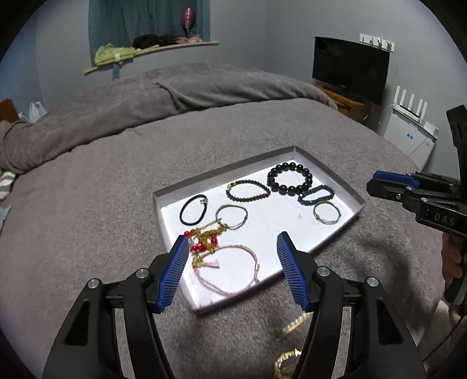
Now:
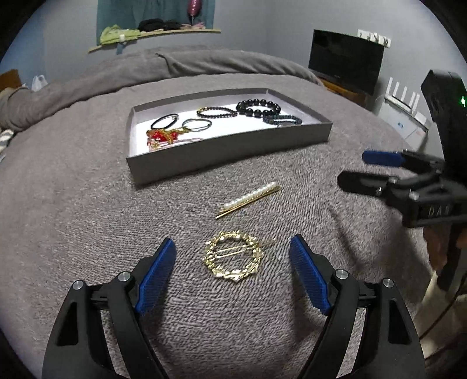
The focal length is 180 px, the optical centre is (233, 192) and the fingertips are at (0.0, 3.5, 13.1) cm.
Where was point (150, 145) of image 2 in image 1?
[194, 264]
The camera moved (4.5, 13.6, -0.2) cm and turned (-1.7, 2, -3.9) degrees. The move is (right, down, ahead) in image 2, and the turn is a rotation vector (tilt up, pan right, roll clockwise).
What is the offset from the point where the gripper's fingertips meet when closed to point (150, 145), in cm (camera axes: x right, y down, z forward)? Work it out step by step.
In image 1: (194, 264)
Lens distortion: too large to triangulate
Estimated depth ≈ 21.8 cm
Right of the camera ≈ -11.1 cm
Down from the camera ≈ -6.3 cm
Offset = (right, down, depth) − fingertips = (-11.1, -6.3, 21.8) − (0.0, 3.5, 13.1) = (-11.1, -9.8, 8.7) cm
Would the fingertips close on that exact spot? no
